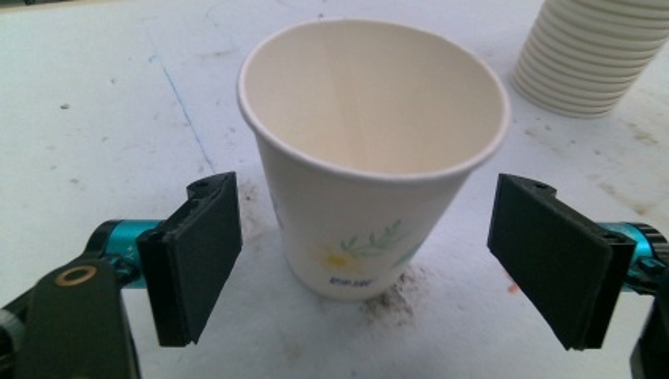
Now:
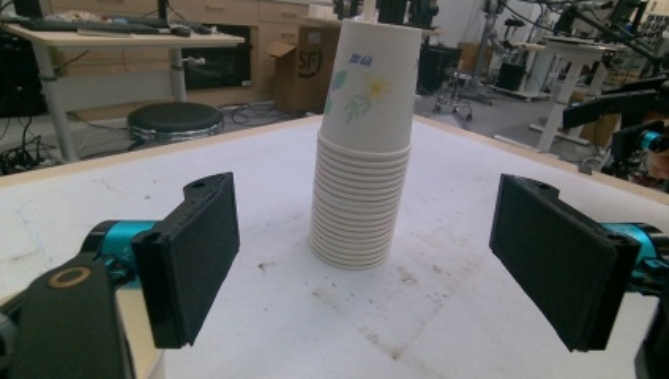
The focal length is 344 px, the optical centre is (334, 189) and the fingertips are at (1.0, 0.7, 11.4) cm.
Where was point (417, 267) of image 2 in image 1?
[655, 128]
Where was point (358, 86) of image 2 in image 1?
out of view
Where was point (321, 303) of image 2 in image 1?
[536, 143]
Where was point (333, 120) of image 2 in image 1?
out of view
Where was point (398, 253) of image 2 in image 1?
[626, 109]
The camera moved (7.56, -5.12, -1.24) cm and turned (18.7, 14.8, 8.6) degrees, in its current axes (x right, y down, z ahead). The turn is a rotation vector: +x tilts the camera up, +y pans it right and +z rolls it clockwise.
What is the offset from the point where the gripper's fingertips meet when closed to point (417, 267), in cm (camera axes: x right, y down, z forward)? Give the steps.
Match in image 1: (655, 128)
Lens distortion: small
Corrected for the turn = (655, 128) rotated by (-18.7, -14.8, -8.6) degrees = (512, 209)
Disparity in x = 512 - 417 = 95 px
Pixels from centre = 512 - 334 = 178 px
Depth = (focal length * move right - pixels from centre * move ahead) / disparity = (344 * 7.56 - 178 * (-1.24)) / 95 = (2600.64 - (-220.72)) / 95 = 2821.36 / 95 = 29.7 cm
Right of the camera = (x - centre x) * depth / focal length = (417 - 334) * 29.7 / 344 = 7.2 cm
Down from the camera = (y - centre y) * depth / focal length = (267 - 189) * 29.7 / 344 = 6.7 cm
From the fingertips = (right, down, depth) - fingertips = (7.2, 6.7, 29.7) - (1.0, 0.7, 11.4) = (6.2, 6.0, 18.3) cm
Between the fingers? no
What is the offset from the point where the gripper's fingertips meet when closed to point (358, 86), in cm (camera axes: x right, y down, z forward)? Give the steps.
Match in image 1: out of view, so can't triangulate
Depth by eye: about 21.9 cm
Right of the camera = (x - centre x) * depth / focal length = (358 - 334) * 21.9 / 344 = 1.5 cm
Down from the camera = (y - centre y) * depth / focal length = (86 - 189) * 21.9 / 344 = -6.6 cm
From the fingertips = (right, down, depth) - fingertips = (1.5, -6.6, 21.9) - (1.0, 0.7, 11.4) = (0.5, -7.3, 10.5) cm
Between the fingers? no
